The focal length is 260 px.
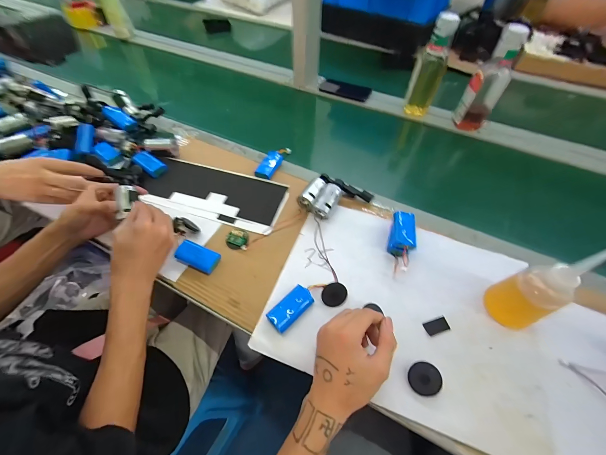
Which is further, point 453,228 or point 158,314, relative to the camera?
point 158,314

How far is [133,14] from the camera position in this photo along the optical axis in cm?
162.4

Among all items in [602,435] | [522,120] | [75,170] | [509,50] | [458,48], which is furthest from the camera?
[522,120]

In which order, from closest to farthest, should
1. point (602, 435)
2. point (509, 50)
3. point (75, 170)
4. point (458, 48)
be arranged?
point (602, 435) < point (75, 170) < point (509, 50) < point (458, 48)

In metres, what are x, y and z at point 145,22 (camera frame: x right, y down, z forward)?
(-0.989, -1.284, 1.651)

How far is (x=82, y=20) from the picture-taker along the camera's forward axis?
3.153 ft

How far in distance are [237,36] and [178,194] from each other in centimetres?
113.7

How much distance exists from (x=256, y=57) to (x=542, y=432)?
5.197ft

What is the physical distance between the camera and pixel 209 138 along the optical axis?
62.9 centimetres

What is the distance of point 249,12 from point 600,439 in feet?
5.136

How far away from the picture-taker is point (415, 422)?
1.038ft

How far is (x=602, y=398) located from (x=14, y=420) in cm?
60.6

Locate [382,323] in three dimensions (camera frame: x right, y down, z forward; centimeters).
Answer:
(9.9, 11.9, 32.5)

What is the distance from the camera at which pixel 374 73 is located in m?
0.957

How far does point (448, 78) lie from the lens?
110.9 cm

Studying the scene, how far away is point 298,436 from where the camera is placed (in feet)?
0.951

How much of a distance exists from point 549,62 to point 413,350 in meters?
1.173

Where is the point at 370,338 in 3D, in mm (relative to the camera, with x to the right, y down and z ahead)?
(88, 145, 345)

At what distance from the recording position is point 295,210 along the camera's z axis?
1.620ft

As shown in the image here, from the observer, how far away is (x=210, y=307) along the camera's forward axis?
1.305 ft

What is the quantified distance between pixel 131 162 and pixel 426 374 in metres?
0.641

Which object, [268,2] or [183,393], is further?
[268,2]

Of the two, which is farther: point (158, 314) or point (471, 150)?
point (471, 150)
